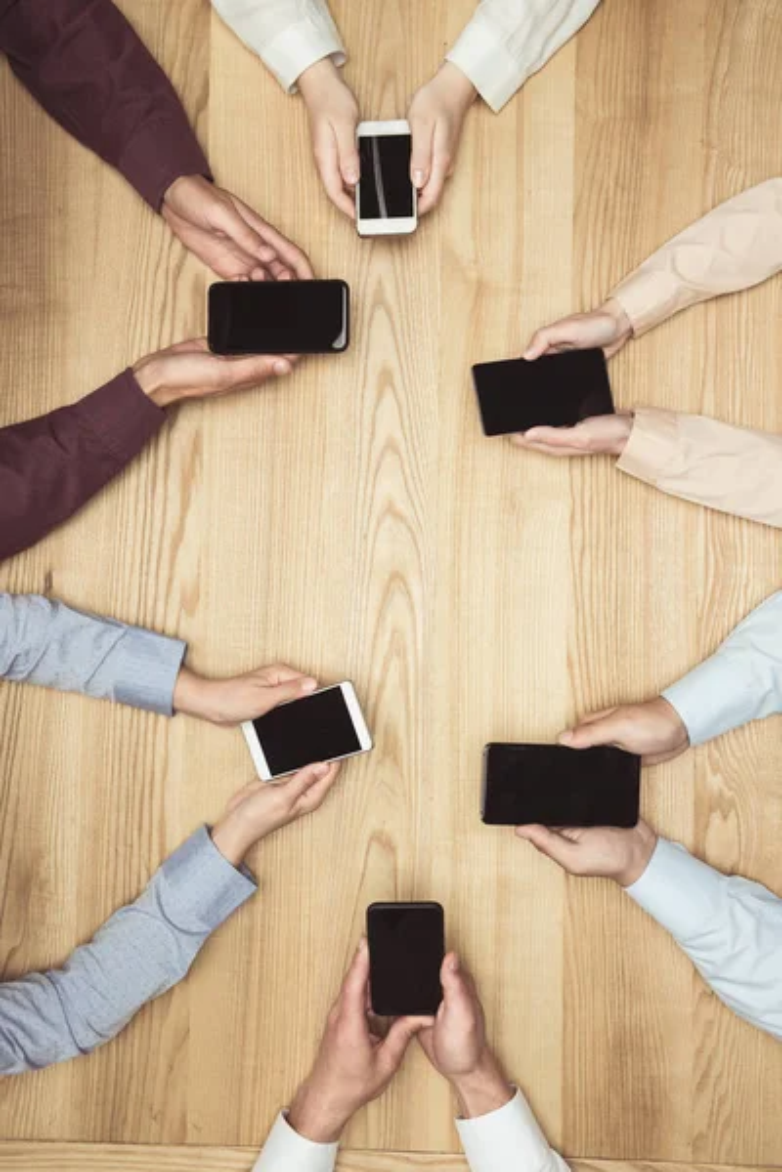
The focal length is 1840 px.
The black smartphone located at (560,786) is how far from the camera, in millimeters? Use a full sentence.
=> Looking through the camera, the black smartphone located at (560,786) is about 1910 millimeters away.
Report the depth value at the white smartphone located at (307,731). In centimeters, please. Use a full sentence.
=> Seen from the camera, the white smartphone located at (307,731) lies at a depth of 192.5 centimeters.
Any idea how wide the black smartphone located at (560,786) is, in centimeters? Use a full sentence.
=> The true width of the black smartphone located at (560,786) is 8.3 centimeters.
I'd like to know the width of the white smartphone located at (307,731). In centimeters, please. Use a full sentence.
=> To fit around the white smartphone located at (307,731), the fingers should spread 6.8 centimeters.
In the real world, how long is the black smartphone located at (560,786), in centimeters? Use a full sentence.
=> The estimated length of the black smartphone located at (560,786) is 16.2 centimeters.
